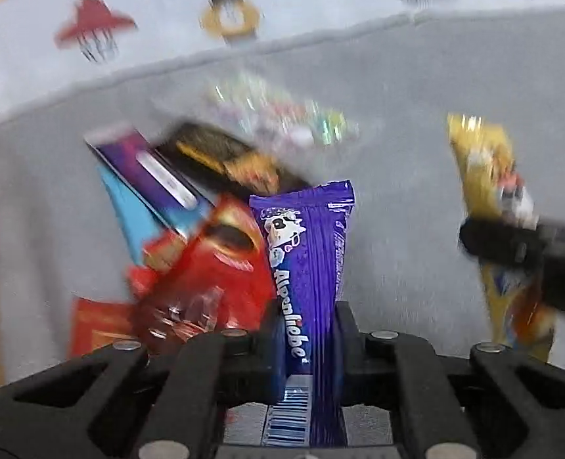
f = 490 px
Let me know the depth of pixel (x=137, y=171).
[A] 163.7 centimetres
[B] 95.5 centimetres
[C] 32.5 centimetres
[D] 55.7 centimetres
C
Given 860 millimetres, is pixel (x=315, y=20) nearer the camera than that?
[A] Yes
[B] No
A
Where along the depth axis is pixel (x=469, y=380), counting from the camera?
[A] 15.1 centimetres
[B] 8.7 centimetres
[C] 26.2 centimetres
B
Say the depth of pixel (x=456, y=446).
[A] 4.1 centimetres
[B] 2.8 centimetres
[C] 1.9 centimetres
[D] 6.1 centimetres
D
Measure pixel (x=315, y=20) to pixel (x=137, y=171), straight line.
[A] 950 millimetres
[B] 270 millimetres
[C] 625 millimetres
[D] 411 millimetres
B
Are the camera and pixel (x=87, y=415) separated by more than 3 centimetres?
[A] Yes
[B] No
A
